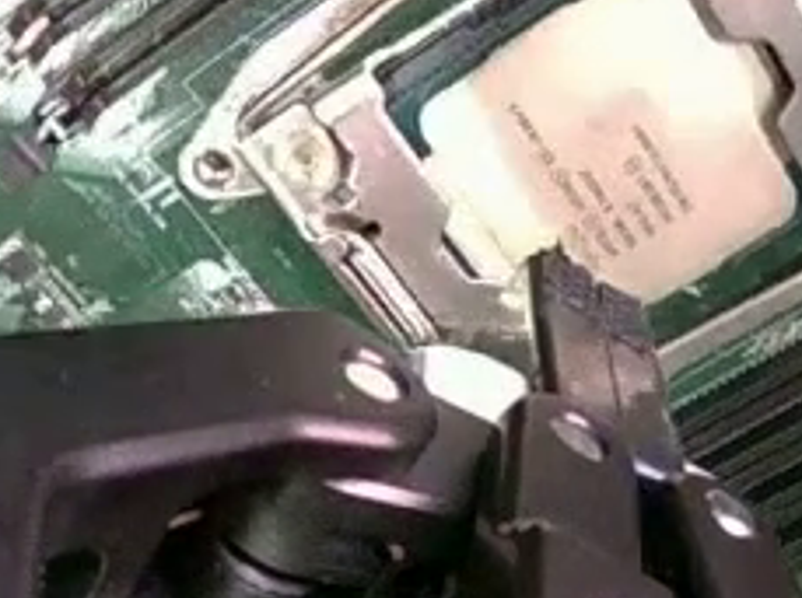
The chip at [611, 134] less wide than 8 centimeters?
yes
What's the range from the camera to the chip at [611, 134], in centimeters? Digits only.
18.6
